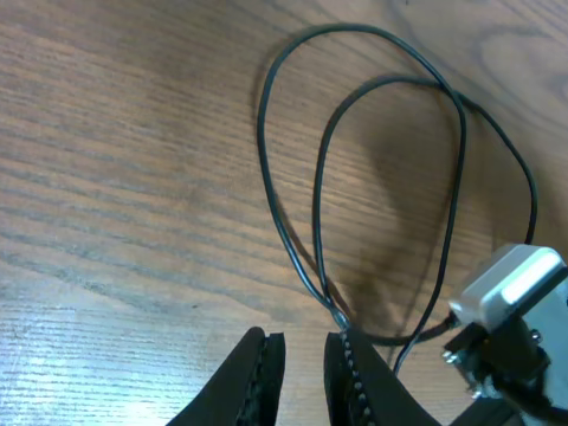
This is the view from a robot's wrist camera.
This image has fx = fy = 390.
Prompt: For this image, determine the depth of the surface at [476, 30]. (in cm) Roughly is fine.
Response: Roughly 32 cm from the viewpoint.

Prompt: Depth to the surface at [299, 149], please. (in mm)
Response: Maybe 265 mm.

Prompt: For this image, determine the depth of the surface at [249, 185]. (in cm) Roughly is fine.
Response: The surface at [249, 185] sits about 25 cm away.

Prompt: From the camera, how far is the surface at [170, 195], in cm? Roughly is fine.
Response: Somewhere near 24 cm.

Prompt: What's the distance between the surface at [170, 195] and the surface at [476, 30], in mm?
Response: They're about 285 mm apart.

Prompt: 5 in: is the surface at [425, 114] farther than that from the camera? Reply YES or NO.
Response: YES

